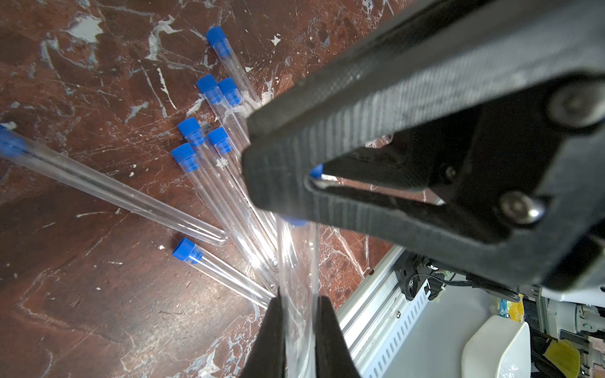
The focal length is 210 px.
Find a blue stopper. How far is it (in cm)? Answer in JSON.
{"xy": [183, 154], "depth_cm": 17.1}
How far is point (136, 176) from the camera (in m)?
0.165
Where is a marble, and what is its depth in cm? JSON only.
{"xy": [108, 309], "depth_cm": 15.5}
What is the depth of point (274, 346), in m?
0.067
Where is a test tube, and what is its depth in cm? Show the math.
Location: (114, 194)
Edges: (105, 200), (115, 180)
Span in the image = sqrt((115 - 105)**2 + (200 - 180)**2) = 22 px
Actual span ~ 1.5 cm
Distance from the camera = focal length * actual span / span in the image = 210 * 1.5 / 22 = 14.3 cm
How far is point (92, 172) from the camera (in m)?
0.149
